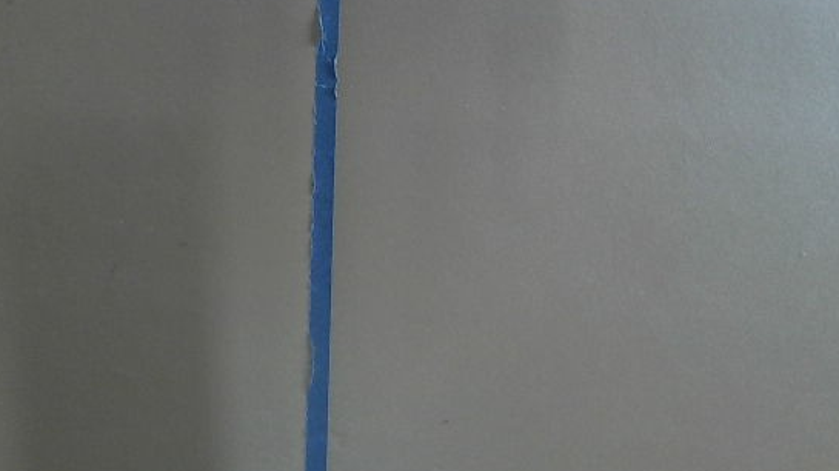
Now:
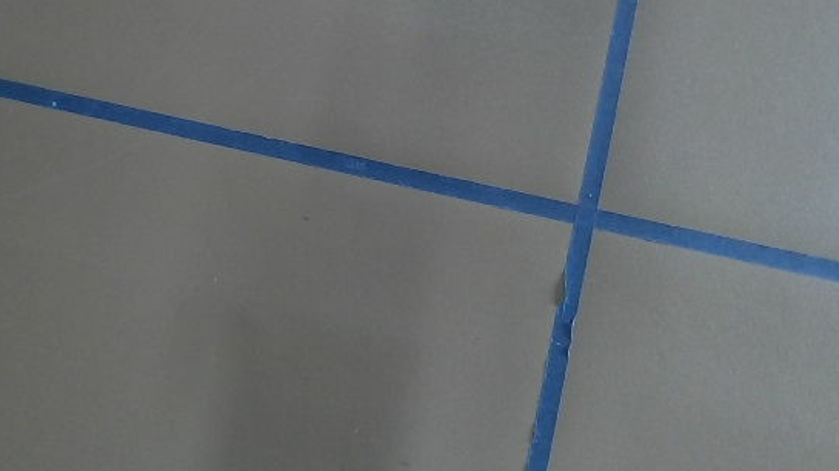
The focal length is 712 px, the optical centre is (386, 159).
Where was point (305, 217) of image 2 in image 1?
[9, 0]
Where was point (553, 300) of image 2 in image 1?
[310, 41]
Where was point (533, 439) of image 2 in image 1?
[314, 190]
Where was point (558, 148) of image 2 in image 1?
out of view
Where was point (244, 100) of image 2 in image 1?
out of view
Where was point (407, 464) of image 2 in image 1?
[185, 244]
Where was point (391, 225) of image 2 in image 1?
out of view
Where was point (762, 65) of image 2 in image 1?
out of view
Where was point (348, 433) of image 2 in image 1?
[114, 226]
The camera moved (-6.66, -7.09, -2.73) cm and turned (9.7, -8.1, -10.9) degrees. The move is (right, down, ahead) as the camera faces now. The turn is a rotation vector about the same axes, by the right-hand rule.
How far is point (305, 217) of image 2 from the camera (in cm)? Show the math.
Match in image 1: (9, 0)
Lens distortion: small
With the camera's turn undone = (9, 0) rotated by (-9.7, 8.1, 10.9) degrees = (160, 75)
Parallax in x = 160 − 305 = -145 px
Pixels from centre = 160 − 386 = -226 px
Depth = (focal length × move right − pixels from centre × move ahead) / parallax = (712 × (-6.66) − (-226) × (-2.73)) / (-145) = (-4741.92 − 616.98) / (-145) = -5358.9 / (-145) = 37.0 cm
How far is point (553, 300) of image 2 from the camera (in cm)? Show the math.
Match in image 1: (310, 41)
Lens distortion: small
With the camera's turn undone = (310, 41) rotated by (-9.7, 8.1, 10.9) degrees = (423, 160)
Parallax in y = 160 − 300 = -140 px
Pixels from centre = 160 − 159 = 1 px
Depth = (focal length × move down − pixels from centre × move ahead) / parallax = (712 × (-7.09) − 1 × (-2.73)) / (-140) = (-5048.08 − (-2.73)) / (-140) = -5045.35 / (-140) = 36.0 cm
